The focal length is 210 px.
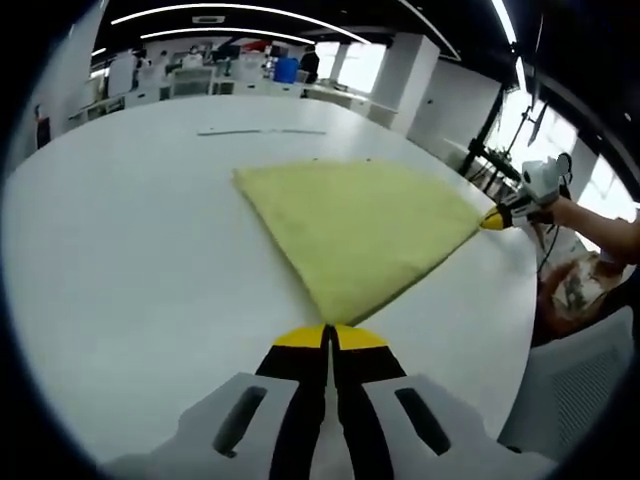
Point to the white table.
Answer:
(130,260)

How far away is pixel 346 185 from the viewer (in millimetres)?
275

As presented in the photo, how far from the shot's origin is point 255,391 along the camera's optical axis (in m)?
0.054

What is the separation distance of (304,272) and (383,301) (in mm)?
65

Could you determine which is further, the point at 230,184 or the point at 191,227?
the point at 230,184

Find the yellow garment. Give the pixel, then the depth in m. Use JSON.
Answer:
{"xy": [360, 225], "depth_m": 0.216}

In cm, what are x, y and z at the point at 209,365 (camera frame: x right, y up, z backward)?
(-6.8, -7.3, -8.9)

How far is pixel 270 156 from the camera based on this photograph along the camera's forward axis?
0.295m

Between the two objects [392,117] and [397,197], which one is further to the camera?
[392,117]

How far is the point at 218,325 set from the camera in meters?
0.109

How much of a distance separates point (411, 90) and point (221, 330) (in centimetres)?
484.4

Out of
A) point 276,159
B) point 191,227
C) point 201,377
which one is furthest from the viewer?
point 276,159

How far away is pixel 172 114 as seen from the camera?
39.2cm

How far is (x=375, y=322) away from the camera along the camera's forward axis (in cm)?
14.1

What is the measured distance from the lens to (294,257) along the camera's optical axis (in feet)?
0.538

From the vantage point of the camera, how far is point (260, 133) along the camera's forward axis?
1.201ft

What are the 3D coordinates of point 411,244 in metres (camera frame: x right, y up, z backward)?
(0.089, -0.010, -0.219)

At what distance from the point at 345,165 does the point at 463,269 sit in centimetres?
23.4

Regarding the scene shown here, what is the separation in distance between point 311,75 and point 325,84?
378 millimetres
